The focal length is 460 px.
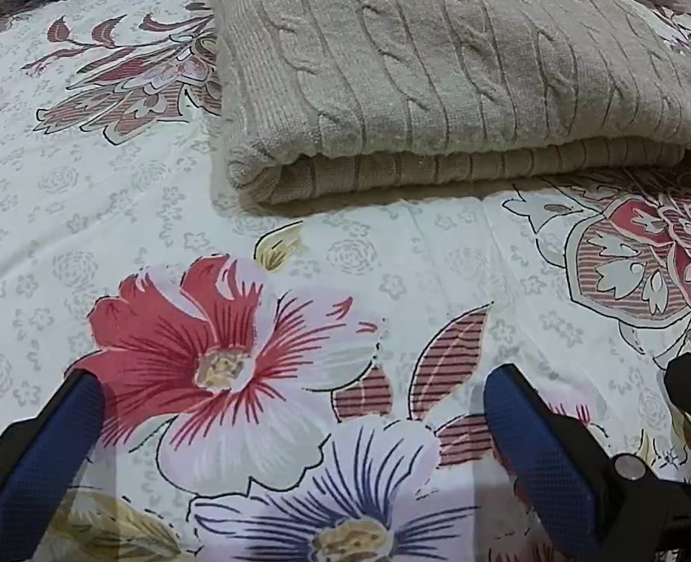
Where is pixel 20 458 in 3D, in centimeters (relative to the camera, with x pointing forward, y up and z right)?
(6.3, -3.4, -5.8)

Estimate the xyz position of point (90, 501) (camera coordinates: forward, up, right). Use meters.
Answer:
(0.085, -0.053, -0.057)

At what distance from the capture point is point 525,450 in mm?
91

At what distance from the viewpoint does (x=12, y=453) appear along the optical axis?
0.208ft

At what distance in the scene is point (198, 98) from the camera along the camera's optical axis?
0.16 meters

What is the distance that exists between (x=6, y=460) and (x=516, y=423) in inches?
4.17

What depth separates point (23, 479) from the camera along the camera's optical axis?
6.1cm

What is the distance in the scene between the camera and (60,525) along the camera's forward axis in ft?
0.26

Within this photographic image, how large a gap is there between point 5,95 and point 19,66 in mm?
28

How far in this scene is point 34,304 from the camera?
10.6cm

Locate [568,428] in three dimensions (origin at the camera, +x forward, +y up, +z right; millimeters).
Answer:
(83, -31, 47)

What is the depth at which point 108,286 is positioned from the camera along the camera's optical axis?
0.11m

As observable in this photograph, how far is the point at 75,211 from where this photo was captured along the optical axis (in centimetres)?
12.3

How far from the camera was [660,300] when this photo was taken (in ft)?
0.46
